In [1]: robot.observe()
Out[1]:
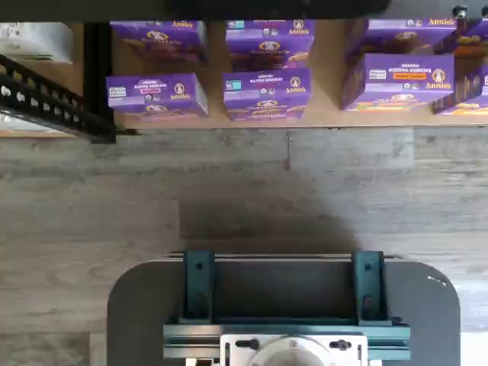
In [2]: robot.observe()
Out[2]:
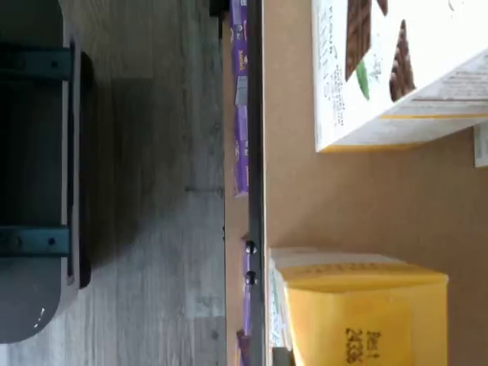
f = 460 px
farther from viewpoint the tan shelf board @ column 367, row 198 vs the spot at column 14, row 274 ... The spot at column 14, row 274
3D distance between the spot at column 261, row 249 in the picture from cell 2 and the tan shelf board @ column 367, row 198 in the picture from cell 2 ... 6.8 cm
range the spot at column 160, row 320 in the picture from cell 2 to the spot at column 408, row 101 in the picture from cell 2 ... 88.4 cm
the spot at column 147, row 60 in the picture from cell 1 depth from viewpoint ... 91.4 cm
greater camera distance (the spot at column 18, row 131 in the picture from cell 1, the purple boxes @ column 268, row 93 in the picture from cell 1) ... The spot at column 18, row 131 in the picture from cell 1
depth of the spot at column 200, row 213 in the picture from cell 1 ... 99.9 cm
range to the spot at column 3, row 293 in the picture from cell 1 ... 102.1 cm
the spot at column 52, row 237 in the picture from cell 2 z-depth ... 59.8 cm
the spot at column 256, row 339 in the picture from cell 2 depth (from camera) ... 28.6 cm
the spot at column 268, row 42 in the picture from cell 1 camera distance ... 72.7 cm
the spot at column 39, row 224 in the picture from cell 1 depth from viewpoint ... 101.6 cm
